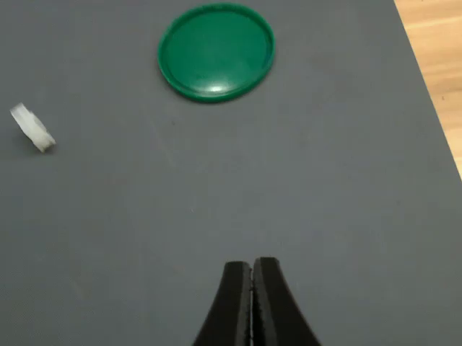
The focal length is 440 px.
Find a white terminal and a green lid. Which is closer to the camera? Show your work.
White terminal: pixel (33, 129), depth ≈ 30.1 cm
Green lid: pixel (215, 50), depth ≈ 33.4 cm
Compare the depths: 30.1 < 33.4
Answer: white terminal
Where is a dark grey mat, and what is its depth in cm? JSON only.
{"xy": [289, 187], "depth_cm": 28.3}
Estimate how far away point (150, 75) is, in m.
0.335
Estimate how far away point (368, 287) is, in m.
0.251
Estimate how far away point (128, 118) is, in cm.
32.0
